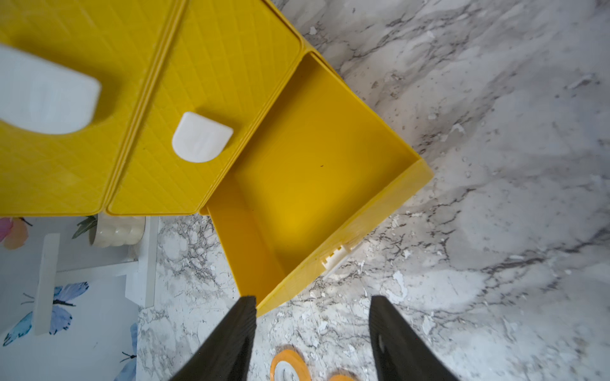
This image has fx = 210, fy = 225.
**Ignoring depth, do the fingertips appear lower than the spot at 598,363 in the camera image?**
No.

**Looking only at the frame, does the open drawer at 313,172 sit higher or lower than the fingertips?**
Higher.

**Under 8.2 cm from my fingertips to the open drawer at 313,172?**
No.

